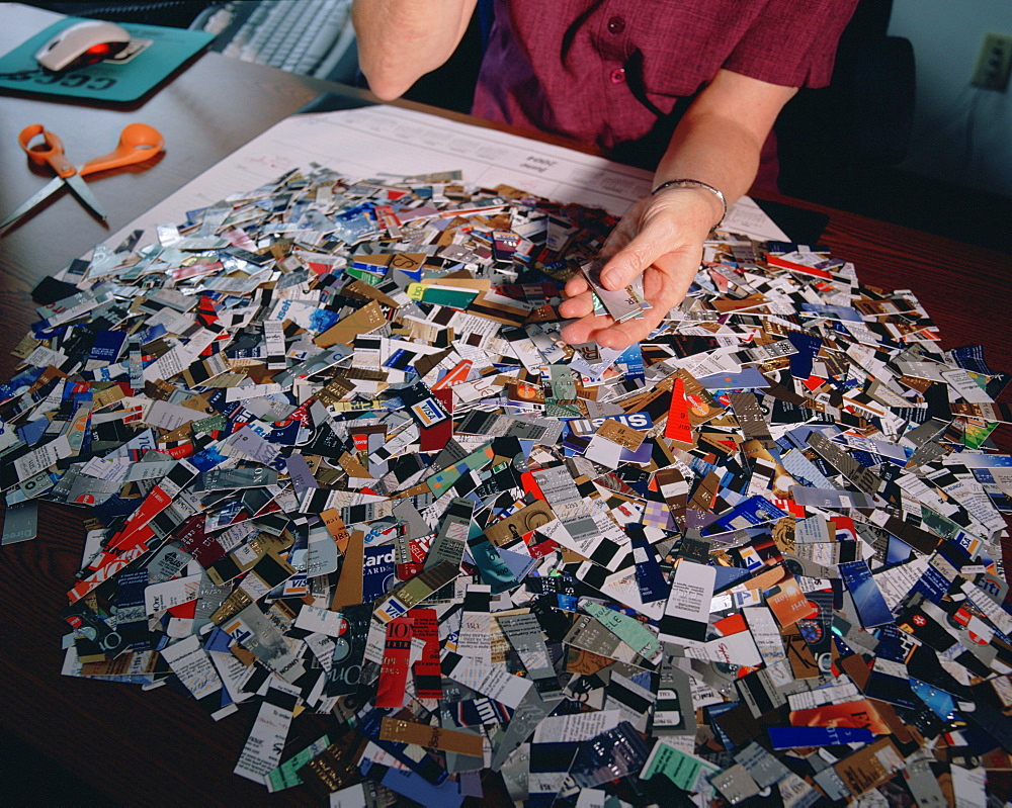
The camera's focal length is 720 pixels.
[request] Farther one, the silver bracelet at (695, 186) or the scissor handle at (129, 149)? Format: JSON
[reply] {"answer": "scissor handle"}
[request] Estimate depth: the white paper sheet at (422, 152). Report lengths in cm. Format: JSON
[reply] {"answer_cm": 70.7}
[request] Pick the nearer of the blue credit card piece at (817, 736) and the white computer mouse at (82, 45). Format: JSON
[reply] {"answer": "blue credit card piece"}
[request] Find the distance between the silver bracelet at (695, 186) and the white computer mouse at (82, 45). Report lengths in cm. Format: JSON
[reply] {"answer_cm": 67.9}
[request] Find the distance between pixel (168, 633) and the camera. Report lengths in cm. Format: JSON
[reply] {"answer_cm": 41.2}
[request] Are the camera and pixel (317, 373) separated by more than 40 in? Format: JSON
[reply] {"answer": false}
